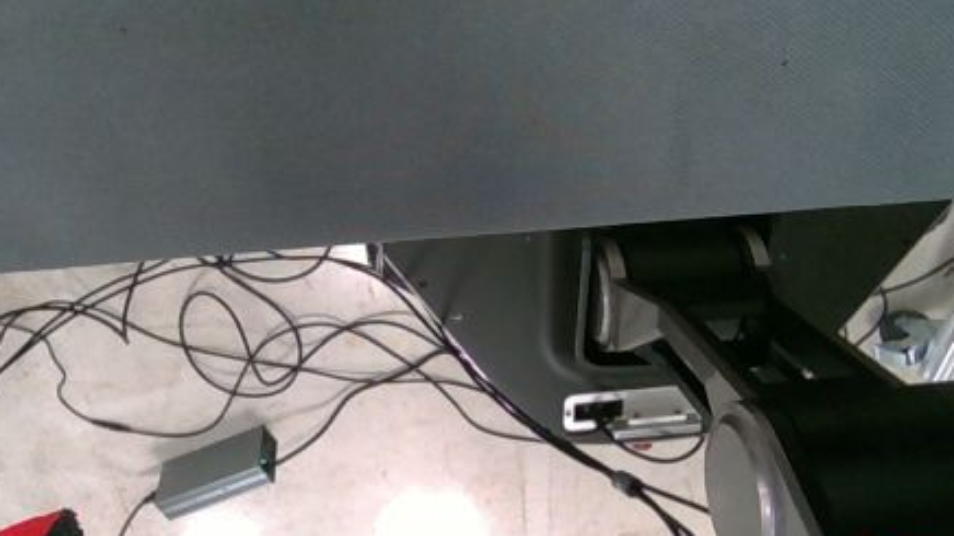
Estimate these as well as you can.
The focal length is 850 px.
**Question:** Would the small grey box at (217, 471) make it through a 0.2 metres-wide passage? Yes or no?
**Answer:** yes

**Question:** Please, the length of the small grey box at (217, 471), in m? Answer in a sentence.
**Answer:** At its longest, the small grey box at (217, 471) measures roughly 0.22 metres.

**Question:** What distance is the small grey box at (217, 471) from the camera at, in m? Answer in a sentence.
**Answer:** The depth at the small grey box at (217, 471) is 1.41 metres.

